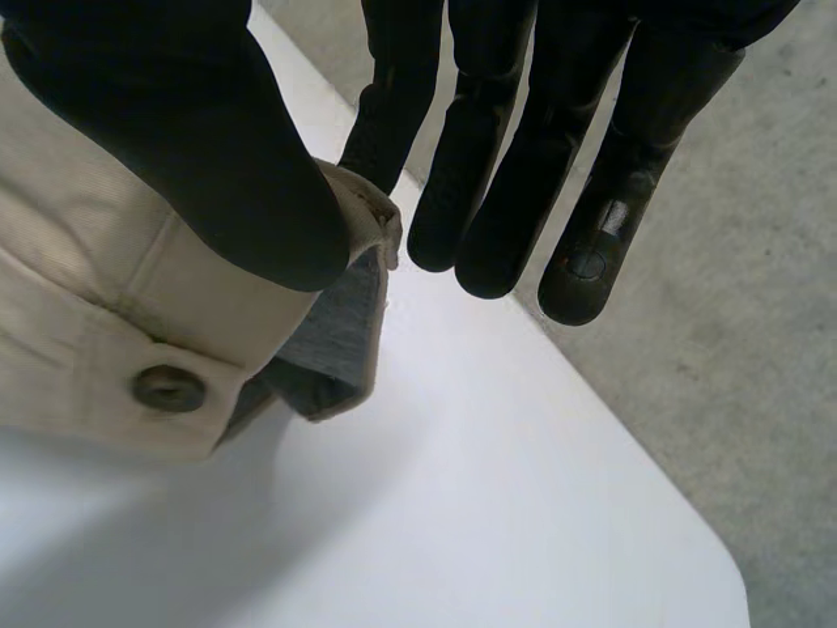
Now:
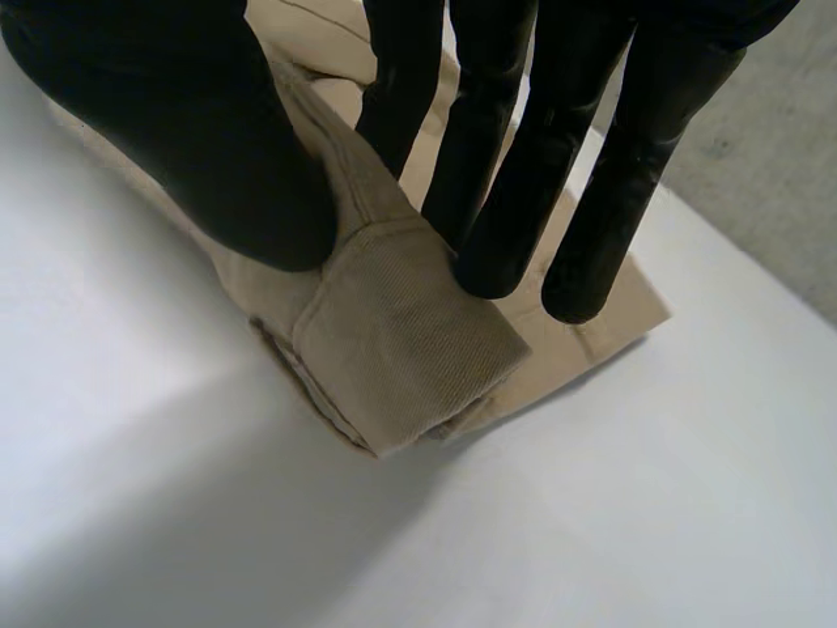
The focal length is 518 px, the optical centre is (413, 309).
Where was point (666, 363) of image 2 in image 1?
[454, 473]
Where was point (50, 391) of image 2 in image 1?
out of view
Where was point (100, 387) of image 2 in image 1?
out of view
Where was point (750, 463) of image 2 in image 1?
[511, 574]
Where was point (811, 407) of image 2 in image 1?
[587, 515]
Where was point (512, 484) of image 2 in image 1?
[248, 607]
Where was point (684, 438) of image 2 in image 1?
[451, 551]
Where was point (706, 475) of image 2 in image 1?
[463, 589]
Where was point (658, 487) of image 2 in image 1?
[409, 603]
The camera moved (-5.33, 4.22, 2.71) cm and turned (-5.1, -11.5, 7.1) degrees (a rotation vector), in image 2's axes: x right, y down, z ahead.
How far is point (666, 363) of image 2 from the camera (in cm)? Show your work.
Match in image 1: (454, 473)
Lens distortion: small
With the camera's turn undone = (454, 473) rotated by (5.1, 11.5, -7.1) degrees = (577, 416)
Disparity in x = 577 - 666 = -89 px
Pixels from centre = 577 - 413 = 164 px
Depth = (focal length * move right - pixels from centre * move ahead) / disparity = (518 * (-5.33) - 164 * 2.71) / (-89) = (-2760.94 - 444.44) / (-89) = -3205.38 / (-89) = 36.0 cm
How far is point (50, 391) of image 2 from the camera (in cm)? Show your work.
Match in image 1: out of view, so can't triangulate
Depth: about 16.9 cm
